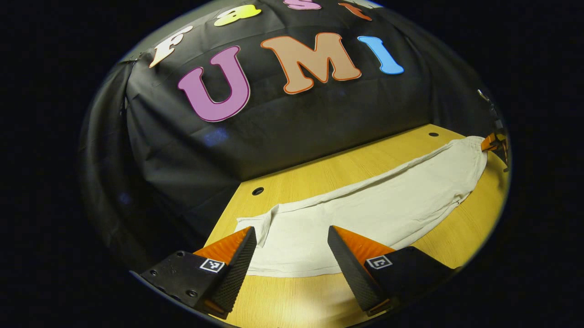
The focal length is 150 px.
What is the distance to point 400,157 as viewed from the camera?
1.344 ft

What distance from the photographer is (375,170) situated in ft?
1.353

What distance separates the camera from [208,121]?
1.581ft

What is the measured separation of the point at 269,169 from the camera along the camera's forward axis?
0.640 meters

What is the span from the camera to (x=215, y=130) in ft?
1.672

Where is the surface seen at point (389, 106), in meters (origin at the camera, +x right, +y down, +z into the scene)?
(0.425, -0.300, 0.475)

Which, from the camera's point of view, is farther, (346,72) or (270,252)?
(346,72)

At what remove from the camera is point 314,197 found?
0.385 m

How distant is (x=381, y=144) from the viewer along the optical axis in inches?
21.39

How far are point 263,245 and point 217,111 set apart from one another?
20.46 inches

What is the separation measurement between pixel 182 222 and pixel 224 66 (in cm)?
88.0

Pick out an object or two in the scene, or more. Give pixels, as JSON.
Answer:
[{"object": "cuffs", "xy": [255, 225]}]

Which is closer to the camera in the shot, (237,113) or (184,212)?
(237,113)

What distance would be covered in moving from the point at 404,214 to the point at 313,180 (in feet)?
1.089

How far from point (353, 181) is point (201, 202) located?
0.707 m

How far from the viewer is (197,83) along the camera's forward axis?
14.99 inches

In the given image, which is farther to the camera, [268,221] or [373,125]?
[373,125]

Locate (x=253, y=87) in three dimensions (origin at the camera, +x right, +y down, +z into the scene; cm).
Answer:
(-13.3, -31.6, 42.7)
